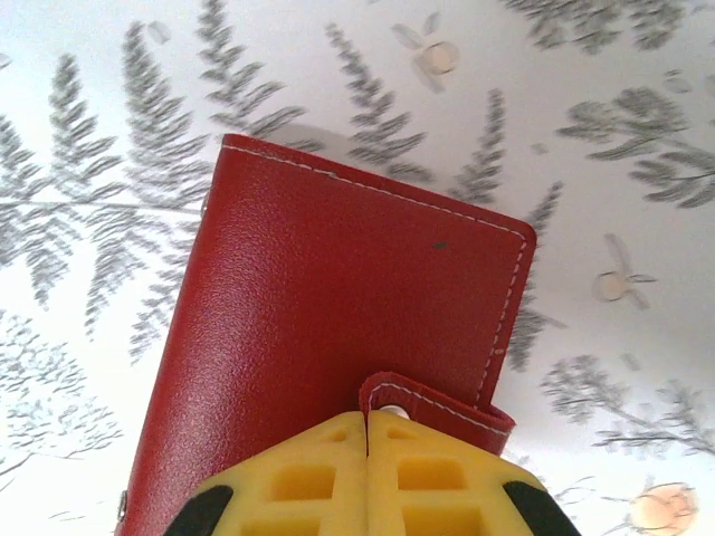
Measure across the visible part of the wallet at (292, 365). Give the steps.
Physical size ~ 8.4 cm
Edge pixels: (168, 332), (513, 425)
Size in the image = sqrt((513 - 168)**2 + (425 - 332)**2) = 357 px
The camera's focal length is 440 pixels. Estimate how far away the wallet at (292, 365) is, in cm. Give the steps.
Depth = focal length * physical size / size in the image = 440 * 8.4 / 357 = 10.4 cm
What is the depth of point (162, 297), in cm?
10.8
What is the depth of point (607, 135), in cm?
11.1
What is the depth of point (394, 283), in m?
0.10
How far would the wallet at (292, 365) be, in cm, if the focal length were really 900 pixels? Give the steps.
Depth = focal length * physical size / size in the image = 900 * 8.4 / 357 = 21.2 cm
